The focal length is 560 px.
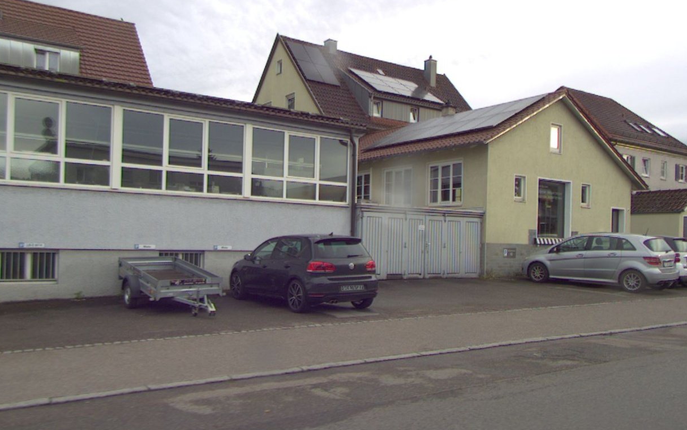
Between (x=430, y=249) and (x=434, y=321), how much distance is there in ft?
27.3

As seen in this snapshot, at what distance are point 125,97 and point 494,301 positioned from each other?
31.0 ft

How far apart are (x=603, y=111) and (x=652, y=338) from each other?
36750 mm

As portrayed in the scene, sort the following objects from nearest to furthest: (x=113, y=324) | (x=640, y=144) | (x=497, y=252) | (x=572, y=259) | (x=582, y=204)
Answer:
(x=113, y=324), (x=572, y=259), (x=497, y=252), (x=582, y=204), (x=640, y=144)

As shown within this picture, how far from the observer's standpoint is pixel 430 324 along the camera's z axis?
9621mm

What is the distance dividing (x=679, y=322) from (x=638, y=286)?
575cm

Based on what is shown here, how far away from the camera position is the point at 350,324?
919 centimetres

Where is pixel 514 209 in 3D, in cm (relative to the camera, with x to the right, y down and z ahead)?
(591, -19, 2033)

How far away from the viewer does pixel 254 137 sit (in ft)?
56.4

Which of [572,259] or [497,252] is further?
[497,252]

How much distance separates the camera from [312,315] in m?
9.93

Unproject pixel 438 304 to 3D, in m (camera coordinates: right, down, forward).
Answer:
(1.95, 1.79, 11.82)

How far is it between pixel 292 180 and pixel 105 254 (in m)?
6.28

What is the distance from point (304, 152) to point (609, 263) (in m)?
9.54

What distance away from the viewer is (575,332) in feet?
32.2

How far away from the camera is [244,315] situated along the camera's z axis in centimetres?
981

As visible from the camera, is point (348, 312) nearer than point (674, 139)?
Yes

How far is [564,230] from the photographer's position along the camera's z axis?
22261mm

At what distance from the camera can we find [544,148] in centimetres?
2143

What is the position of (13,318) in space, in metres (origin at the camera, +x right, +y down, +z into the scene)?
(-5.76, 1.73, 9.12)

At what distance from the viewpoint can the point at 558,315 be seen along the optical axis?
1137cm

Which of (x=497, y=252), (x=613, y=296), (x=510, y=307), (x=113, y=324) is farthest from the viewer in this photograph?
(x=497, y=252)

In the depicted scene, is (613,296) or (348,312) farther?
(613,296)
